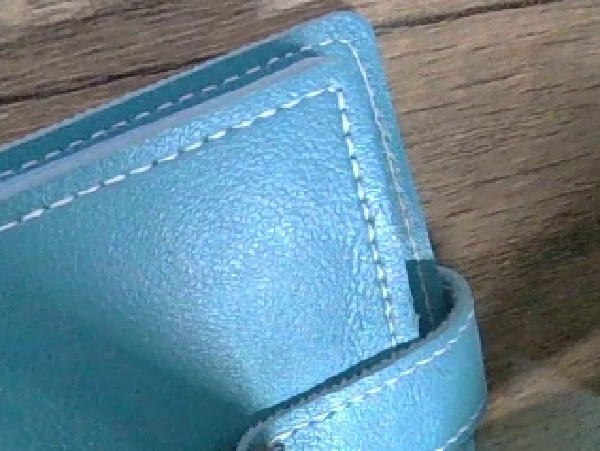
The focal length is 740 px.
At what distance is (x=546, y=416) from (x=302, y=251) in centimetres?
7.7

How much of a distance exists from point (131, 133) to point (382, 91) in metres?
0.035

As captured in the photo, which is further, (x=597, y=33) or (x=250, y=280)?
(x=597, y=33)

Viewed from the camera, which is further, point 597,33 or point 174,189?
point 597,33

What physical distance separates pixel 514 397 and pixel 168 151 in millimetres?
85

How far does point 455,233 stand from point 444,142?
15 mm

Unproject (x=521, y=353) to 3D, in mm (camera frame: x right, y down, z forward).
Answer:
(39, 23, 133)

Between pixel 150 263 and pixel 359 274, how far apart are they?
0.026 m

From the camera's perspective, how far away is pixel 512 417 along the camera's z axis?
138 millimetres

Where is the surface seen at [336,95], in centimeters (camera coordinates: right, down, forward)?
(0.4, -1.5, 8.4)

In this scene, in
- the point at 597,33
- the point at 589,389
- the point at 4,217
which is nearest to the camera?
the point at 4,217

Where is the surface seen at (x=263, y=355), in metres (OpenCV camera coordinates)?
(-0.005, 0.016, 0.090)

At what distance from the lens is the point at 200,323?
0.288 feet

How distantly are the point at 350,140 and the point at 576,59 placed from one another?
1.96 inches

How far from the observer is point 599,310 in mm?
136

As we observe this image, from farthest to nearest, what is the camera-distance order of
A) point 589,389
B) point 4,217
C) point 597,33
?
point 589,389 > point 597,33 > point 4,217

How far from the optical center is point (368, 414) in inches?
3.85

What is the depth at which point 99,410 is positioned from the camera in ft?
0.289

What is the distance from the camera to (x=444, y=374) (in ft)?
0.335

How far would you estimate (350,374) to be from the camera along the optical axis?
0.097 meters

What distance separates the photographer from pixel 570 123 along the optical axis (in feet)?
0.393

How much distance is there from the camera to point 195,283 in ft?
0.285

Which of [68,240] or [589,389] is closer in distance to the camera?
[68,240]
